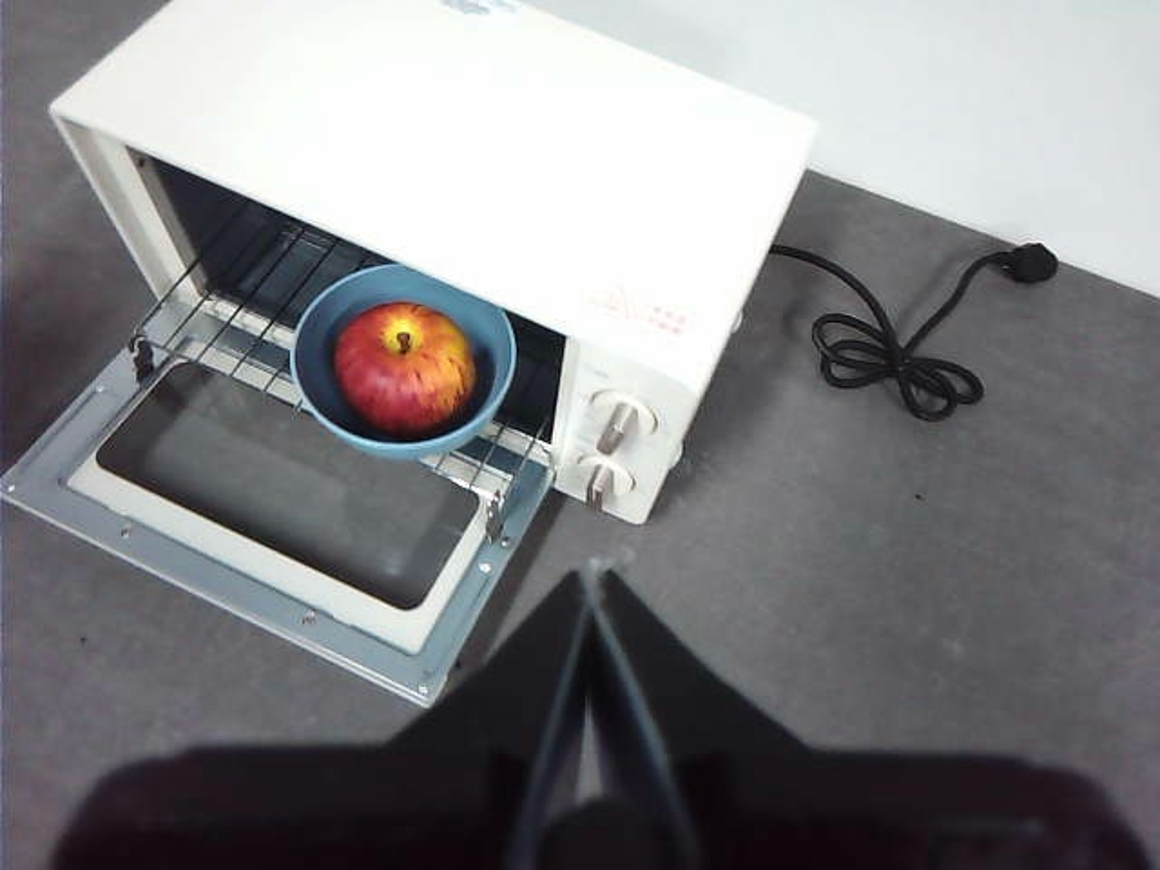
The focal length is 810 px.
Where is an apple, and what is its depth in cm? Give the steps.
Location: (405, 363)
Edges: (356, 317), (455, 416)
Apparent size = √((455 − 356)² + (416 − 317)²) = 140 px
Real size ≈ 7.4 cm
Distance from the camera = focal length × real size ÷ apparent size = 810 × 7.4 ÷ 140 = 42.8 cm
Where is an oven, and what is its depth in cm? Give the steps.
Location: (272, 149)
Edges: (93, 187), (681, 440)
Apparent size = √((681 − 93)² + (440 − 187)²) = 640 px
Real size ≈ 34.6 cm
Distance from the camera = focal length × real size ÷ apparent size = 810 × 34.6 ÷ 640 = 43.8 cm
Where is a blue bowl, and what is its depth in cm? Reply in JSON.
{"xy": [368, 289], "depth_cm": 46.0}
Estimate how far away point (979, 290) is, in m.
0.71
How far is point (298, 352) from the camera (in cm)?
43.2
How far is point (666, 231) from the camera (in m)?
0.42
